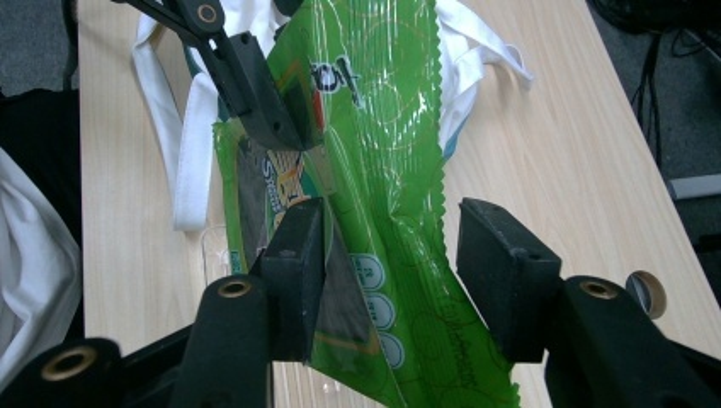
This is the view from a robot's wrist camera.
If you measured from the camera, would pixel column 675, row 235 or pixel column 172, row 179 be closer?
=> pixel column 172, row 179
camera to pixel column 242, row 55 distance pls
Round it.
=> about 0.11m
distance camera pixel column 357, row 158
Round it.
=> about 0.09m
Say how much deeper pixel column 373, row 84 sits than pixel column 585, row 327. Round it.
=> about 0.04m
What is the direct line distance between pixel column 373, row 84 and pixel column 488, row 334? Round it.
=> about 0.07m
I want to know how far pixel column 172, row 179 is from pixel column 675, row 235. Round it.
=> about 0.53m
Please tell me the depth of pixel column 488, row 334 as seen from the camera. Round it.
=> about 0.08m
